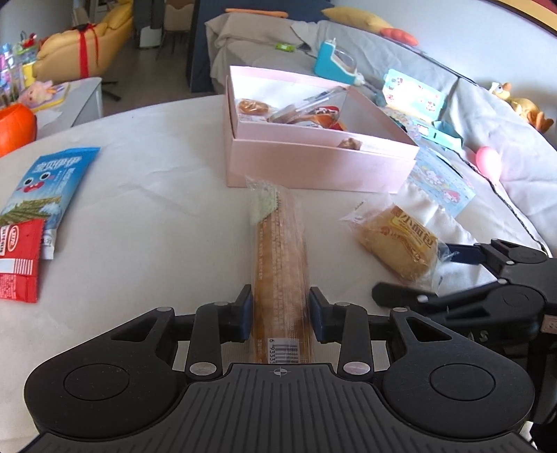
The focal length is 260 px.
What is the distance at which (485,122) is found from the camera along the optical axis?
0.67m

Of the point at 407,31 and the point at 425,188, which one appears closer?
the point at 425,188

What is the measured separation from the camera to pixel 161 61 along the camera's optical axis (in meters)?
2.22

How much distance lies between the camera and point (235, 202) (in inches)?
8.76

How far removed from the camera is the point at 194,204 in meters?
0.21

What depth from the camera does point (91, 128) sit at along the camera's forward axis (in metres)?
0.26

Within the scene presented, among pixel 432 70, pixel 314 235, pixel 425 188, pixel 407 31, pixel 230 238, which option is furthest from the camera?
pixel 407 31

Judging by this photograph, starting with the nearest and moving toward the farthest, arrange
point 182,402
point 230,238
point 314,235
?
1. point 182,402
2. point 230,238
3. point 314,235

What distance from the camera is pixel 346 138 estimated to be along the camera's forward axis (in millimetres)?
220

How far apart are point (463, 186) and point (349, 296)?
0.57 meters

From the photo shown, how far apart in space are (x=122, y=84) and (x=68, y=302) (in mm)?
2316

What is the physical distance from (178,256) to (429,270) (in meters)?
0.19

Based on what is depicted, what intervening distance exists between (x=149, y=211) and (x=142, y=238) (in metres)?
0.03

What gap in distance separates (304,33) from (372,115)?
1.53 metres

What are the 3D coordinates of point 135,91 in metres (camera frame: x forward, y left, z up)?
(1.573, 1.104, 1.061)

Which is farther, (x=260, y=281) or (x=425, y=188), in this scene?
(x=425, y=188)

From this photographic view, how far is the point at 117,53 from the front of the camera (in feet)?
3.93

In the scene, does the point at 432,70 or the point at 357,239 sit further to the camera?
the point at 432,70

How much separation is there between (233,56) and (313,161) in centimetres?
126.9

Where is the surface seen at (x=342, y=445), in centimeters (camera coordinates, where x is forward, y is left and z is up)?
(3.6, -1.2, -4.1)

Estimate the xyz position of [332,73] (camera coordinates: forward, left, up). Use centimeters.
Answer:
(88.2, -20.8, 61.7)

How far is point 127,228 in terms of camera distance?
0.590 feet

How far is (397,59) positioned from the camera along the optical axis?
37.75 inches
